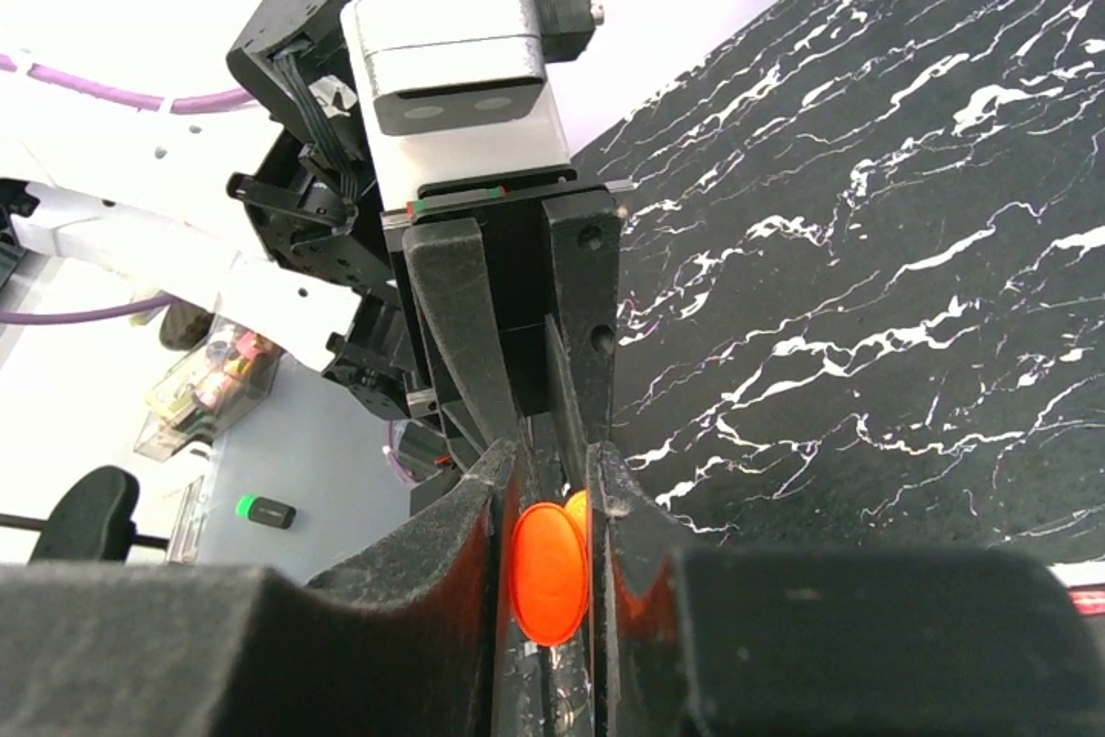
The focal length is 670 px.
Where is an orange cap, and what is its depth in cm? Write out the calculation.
Pixel: (547, 545)
Opposite edges: (547, 645), (552, 504)
Apparent span = √((552 - 547)² + (645 - 504)²) = 141 px
Actual span ≈ 3.1 cm
Depth = focal length · actual span / apparent span = 670 · 3.1 / 141 = 14.7 cm
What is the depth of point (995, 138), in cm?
39.6
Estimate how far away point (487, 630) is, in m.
0.115
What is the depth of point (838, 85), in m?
0.500
